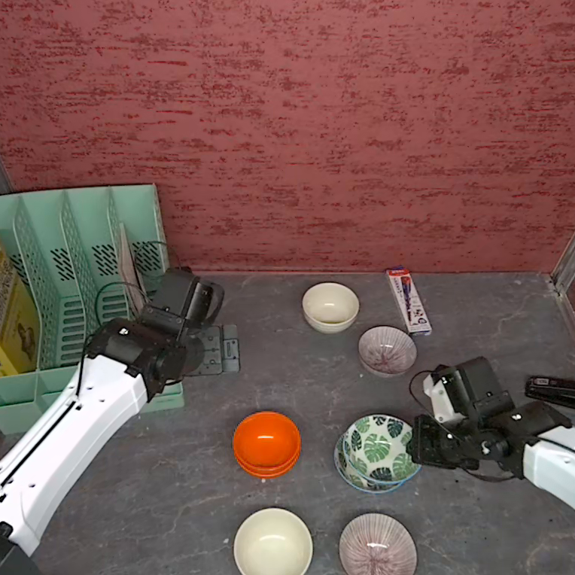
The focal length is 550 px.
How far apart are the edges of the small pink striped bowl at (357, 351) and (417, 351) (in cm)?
11.6
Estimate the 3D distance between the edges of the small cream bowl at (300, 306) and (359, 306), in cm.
12.1
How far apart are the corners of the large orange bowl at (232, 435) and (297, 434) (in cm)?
11.6
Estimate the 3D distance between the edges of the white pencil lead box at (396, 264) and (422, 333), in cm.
18.6
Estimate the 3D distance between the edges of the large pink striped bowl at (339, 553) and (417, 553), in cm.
11.5
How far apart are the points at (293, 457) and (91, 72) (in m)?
0.721
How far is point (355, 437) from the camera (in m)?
0.872
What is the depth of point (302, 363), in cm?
109.0
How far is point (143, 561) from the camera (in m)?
0.839
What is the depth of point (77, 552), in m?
0.851
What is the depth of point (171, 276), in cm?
60.9
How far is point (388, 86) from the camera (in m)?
0.925
